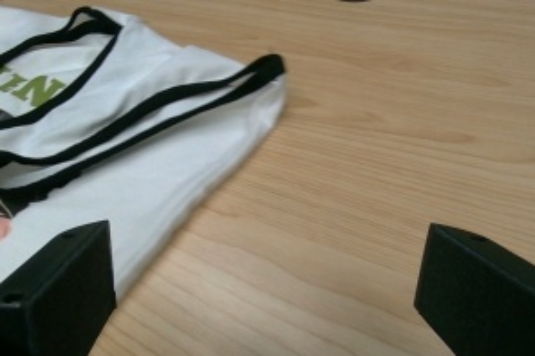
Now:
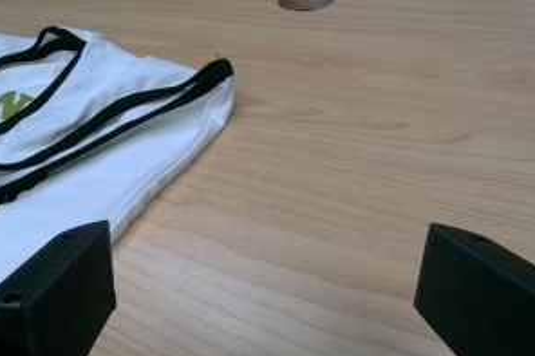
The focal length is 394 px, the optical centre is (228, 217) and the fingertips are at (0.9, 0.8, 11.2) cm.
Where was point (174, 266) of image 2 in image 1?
[222, 286]
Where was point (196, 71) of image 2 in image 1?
[243, 65]
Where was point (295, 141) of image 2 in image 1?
[352, 151]
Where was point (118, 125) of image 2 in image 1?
[158, 121]
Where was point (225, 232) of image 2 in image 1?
[277, 250]
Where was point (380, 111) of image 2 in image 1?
[445, 121]
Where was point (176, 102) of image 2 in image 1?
[223, 98]
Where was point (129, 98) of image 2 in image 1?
[170, 91]
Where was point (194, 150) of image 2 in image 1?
[242, 155]
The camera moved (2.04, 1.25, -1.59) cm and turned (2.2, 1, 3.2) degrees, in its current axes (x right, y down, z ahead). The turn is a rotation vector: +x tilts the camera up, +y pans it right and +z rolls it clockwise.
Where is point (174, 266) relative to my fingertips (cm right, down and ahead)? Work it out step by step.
Match in image 1: (222, 286)
Lens distortion: small
Corrected for the turn = (222, 286) rotated by (-2.2, -1, -3.2) degrees = (219, 302)
Shift in x = 219 - 174 = 45 px
Pixels from centre = 219 - 228 = -9 px
Depth = (focal length * move right - pixels from centre * move ahead) / shift = (394 * 2.04 - (-9) * (-1.59)) / 45 = (803.76 - 14.31) / 45 = 789.45 / 45 = 17.5 cm
Right of the camera = (x - centre x) * depth / focal length = (174 - 228) * 17.5 / 394 = -2.4 cm
Down from the camera = (y - centre y) * depth / focal length = (266 - 217) * 17.5 / 394 = 2.2 cm
Offset = (right, down, depth) - fingertips = (-2.4, 2.2, 17.5) - (0.9, 0.8, 11.2) = (-3.3, 1.4, 6.3) cm
Between the fingers? no
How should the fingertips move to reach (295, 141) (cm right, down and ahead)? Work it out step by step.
Match in image 1: (352, 151)
Lens distortion: small
Corrected for the turn = (352, 151) rotated by (-2.2, -1, -3.2) degrees = (340, 160)
Shift in x = 340 - 295 = 45 px
Pixels from centre = 340 - 228 = 112 px
Depth = (focal length * move right - pixels from centre * move ahead) / shift = (394 * 2.04 - 112 * (-1.59)) / 45 = (803.76 - (-178.08)) / 45 = 981.84 / 45 = 21.8 cm
Right of the camera = (x - centre x) * depth / focal length = (295 - 228) * 21.8 / 394 = 3.7 cm
Down from the camera = (y - centre y) * depth / focal length = (141 - 217) * 21.8 / 394 = -4.2 cm
Offset = (right, down, depth) - fingertips = (3.7, -4.2, 21.8) - (0.9, 0.8, 11.2) = (2.8, -5.0, 10.6) cm
Between the fingers? no
